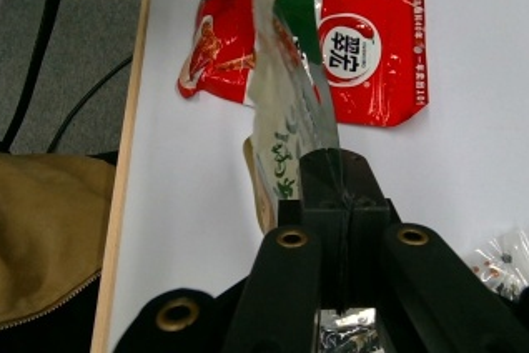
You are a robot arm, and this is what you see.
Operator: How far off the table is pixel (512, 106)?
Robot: 0.000 meters
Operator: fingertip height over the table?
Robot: 0.168 meters
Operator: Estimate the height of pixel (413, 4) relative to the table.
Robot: 0.017 meters
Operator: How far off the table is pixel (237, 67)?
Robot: 0.018 meters
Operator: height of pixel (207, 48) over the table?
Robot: 0.022 meters
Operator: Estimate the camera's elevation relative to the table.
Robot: 0.273 meters
